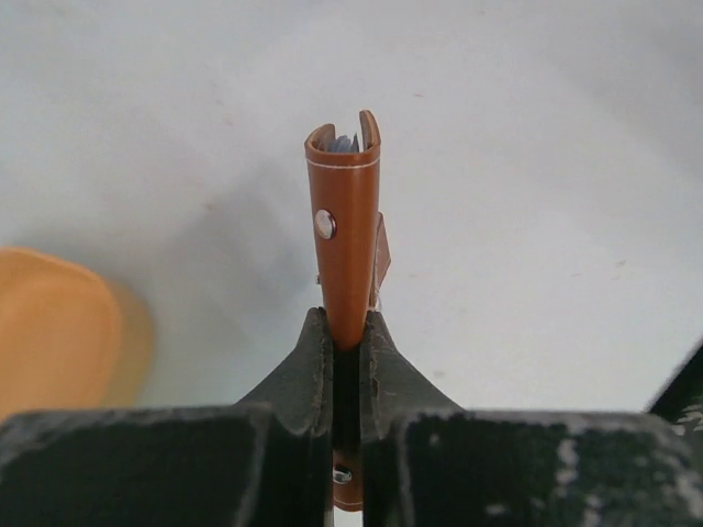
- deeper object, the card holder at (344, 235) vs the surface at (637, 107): surface at (637, 107)
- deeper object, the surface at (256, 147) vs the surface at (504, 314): surface at (256, 147)
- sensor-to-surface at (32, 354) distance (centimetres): 26
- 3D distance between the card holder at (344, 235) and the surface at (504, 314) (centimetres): 17
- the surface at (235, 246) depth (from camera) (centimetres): 27
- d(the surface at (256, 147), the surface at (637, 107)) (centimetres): 23
